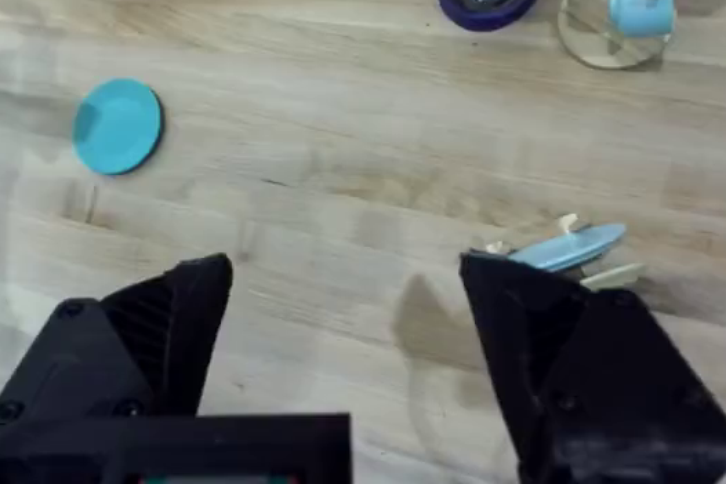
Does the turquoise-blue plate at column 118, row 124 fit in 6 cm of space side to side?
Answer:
no
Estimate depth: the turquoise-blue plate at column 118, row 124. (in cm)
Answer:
58.9 cm
